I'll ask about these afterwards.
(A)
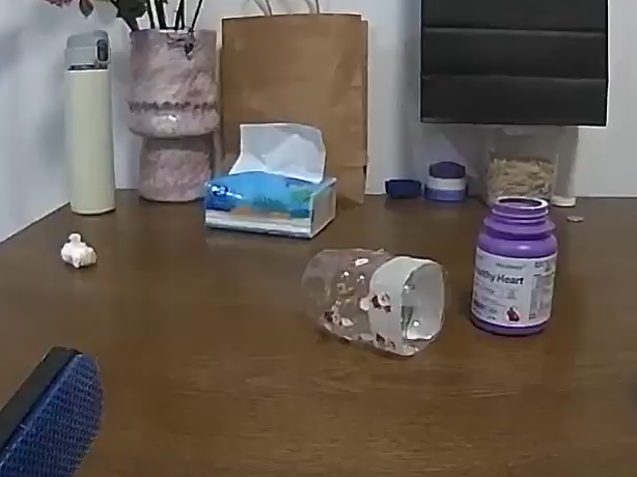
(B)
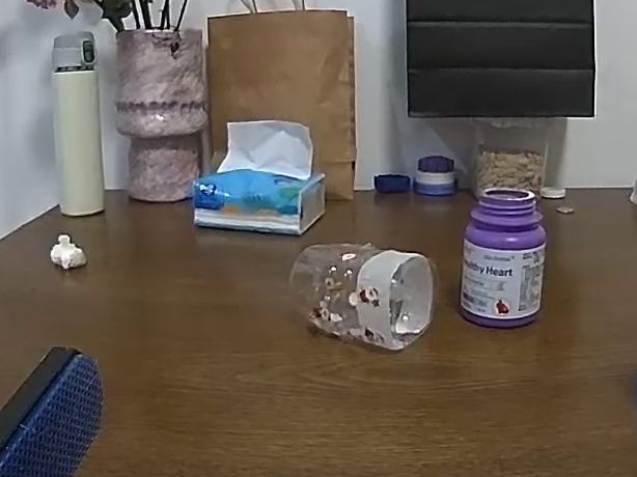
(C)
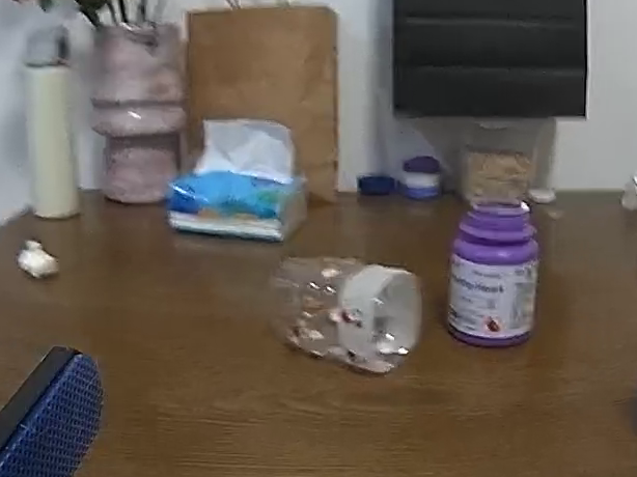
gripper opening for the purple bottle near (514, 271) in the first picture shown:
63mm
